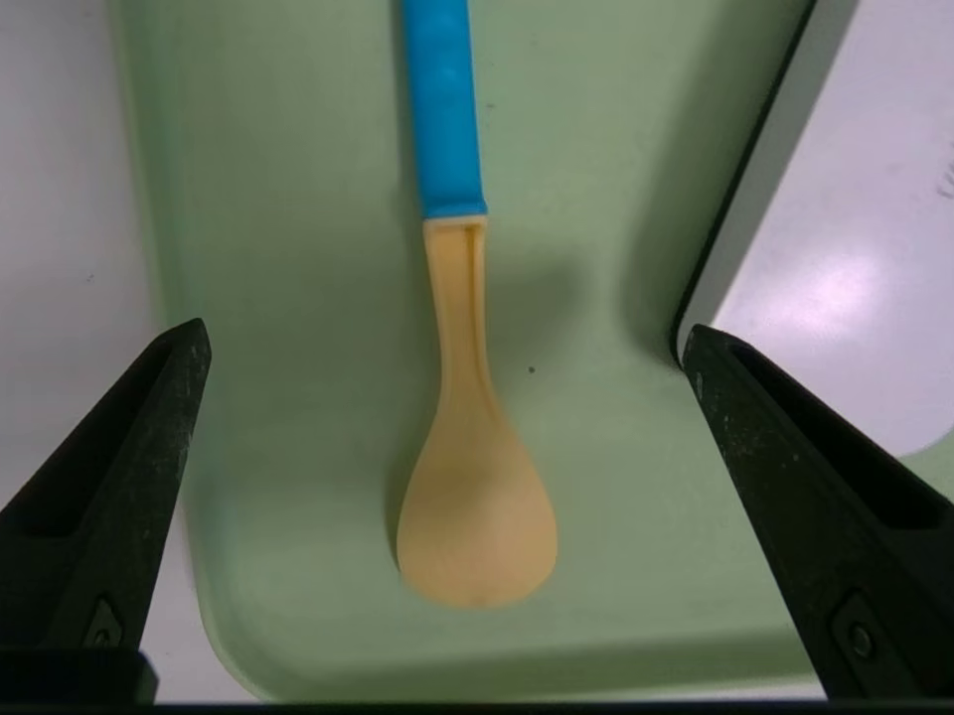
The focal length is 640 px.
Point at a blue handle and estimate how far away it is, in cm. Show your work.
Pixel: (438, 36)
Edge pixels: (411, 110), (474, 104)
Apparent size = sqrt((474 - 411)^2 + (110 - 104)^2) = 63 px
Physical size: about 1.4 cm
Distance = focal length * physical size / apparent size = 640 * 1.4 / 63 = 14.2 cm
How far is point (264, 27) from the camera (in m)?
0.149
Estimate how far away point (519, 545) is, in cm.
16.7
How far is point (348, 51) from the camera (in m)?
0.150
